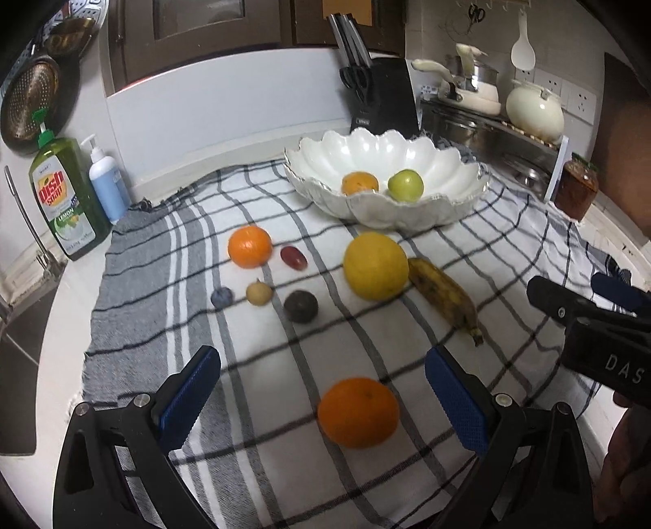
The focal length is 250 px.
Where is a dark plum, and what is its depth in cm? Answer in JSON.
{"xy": [300, 306], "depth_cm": 19.6}
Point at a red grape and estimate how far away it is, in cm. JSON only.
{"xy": [293, 257], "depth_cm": 24.5}
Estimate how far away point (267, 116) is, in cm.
44.6
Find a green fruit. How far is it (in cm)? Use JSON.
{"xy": [405, 186], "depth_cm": 27.2}
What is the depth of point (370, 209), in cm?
23.6
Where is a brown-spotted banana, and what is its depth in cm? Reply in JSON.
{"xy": [445, 296], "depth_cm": 19.0}
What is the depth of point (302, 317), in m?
0.197
